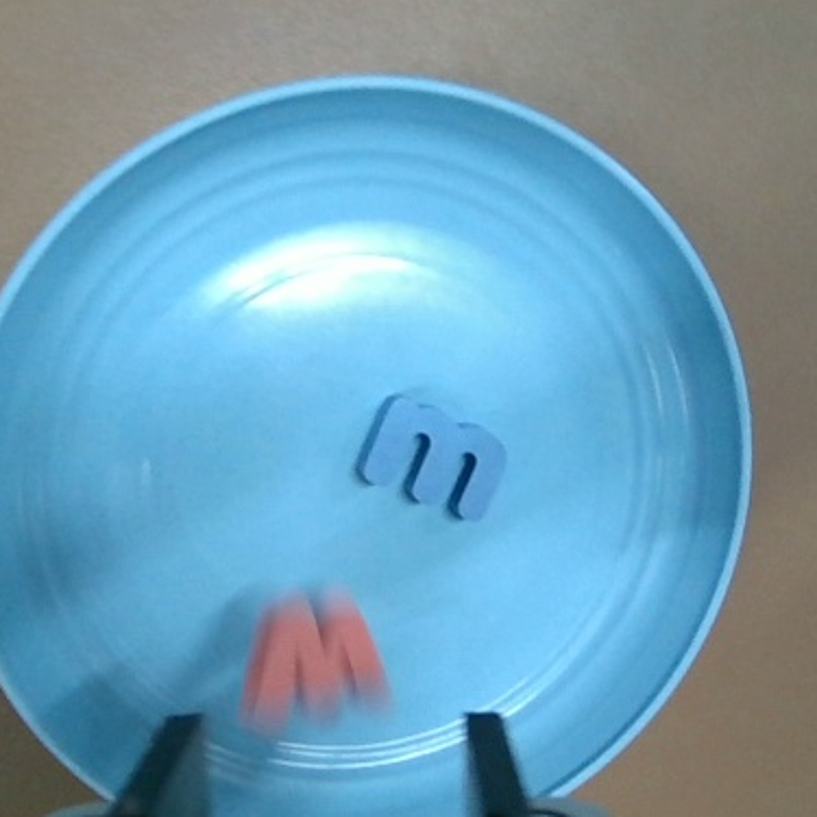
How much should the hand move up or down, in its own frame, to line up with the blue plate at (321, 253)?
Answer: up: 10.1 centimeters
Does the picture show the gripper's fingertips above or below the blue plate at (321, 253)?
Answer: below
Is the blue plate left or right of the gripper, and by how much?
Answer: left: 0.6 centimeters
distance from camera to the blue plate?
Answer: 20.8 centimeters
